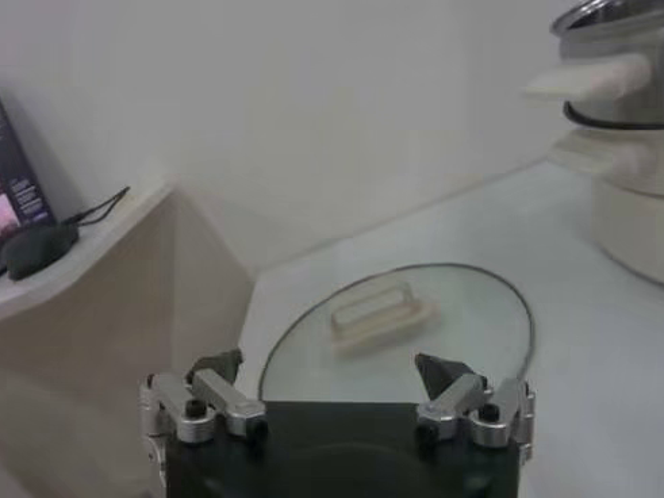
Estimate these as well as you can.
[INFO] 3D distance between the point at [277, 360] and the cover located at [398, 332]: 0.146 m.
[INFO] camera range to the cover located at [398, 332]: 0.451 m.
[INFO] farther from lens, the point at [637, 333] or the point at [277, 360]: The point at [277, 360].
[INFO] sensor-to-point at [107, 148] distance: 0.685 m.
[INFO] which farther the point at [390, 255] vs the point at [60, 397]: The point at [60, 397].
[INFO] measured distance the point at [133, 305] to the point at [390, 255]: 0.480 m.
